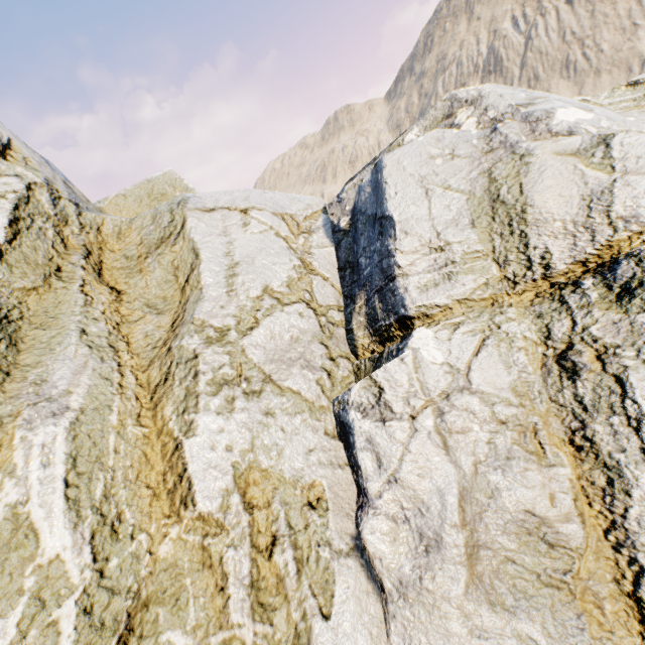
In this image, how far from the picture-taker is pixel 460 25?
66.8 m

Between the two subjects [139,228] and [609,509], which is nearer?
[609,509]

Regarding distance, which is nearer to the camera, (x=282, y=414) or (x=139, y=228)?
(x=282, y=414)

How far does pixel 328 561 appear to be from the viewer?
3.40 m

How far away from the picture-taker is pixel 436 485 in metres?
3.34

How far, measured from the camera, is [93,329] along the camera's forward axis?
4.39 m

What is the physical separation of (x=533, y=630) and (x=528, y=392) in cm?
210

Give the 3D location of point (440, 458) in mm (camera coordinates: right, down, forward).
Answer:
(1271, 1455, 3461)

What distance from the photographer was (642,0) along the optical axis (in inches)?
1529

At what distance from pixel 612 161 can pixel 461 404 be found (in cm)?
337

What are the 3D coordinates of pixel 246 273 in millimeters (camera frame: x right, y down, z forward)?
(-1301, -836, 5516)

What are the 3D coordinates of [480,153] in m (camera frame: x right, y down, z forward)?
(2.42, -2.59, 4.94)

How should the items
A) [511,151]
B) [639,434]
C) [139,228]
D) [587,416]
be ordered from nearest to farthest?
[639,434] < [587,416] < [511,151] < [139,228]

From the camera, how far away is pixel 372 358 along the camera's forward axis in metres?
5.03

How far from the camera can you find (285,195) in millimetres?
7480

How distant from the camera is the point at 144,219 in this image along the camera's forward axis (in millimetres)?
6219

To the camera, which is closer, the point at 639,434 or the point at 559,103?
the point at 639,434

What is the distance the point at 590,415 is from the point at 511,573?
1722mm

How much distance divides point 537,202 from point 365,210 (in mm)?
2741

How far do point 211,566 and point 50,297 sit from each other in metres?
4.14

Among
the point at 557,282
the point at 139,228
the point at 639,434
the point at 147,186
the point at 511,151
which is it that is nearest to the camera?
the point at 639,434

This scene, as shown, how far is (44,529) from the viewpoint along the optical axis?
263cm

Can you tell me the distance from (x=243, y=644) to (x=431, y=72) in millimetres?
91367
